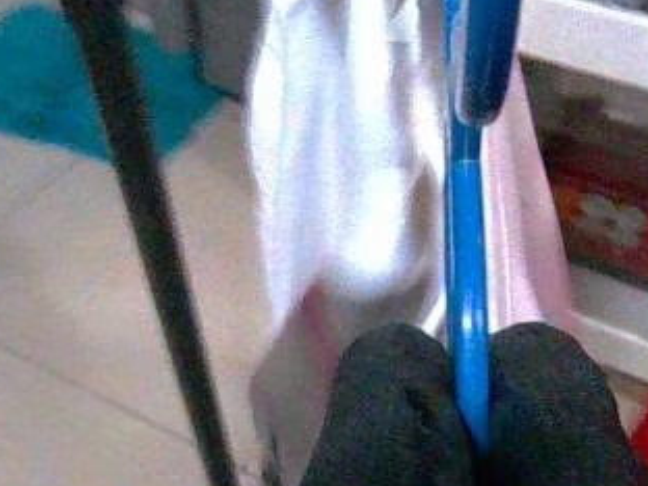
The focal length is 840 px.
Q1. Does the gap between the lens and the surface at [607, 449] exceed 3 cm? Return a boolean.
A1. true

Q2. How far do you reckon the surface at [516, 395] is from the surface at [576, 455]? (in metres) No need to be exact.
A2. Somewhere around 0.01 m.

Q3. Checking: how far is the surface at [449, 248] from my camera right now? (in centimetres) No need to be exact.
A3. I'd say 9 cm.

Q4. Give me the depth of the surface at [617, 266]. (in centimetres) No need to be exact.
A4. It's about 90 cm away.

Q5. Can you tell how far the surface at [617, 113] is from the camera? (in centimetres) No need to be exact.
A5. Around 80 cm.

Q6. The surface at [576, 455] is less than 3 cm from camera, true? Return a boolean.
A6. false

